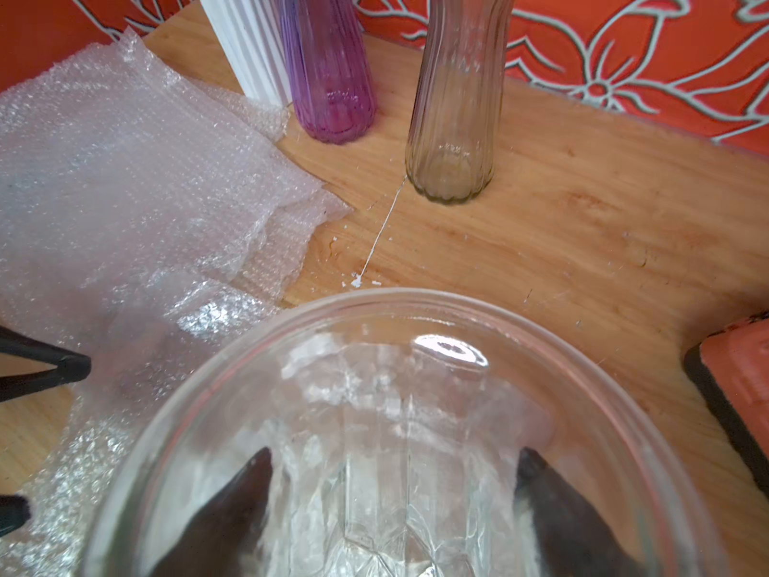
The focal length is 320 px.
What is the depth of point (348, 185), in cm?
39.8
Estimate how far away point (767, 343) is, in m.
0.245
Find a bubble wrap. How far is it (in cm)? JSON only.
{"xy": [123, 199], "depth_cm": 39.1}
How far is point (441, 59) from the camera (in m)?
0.270
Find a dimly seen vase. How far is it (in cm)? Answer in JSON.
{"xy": [325, 46], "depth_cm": 35.6}
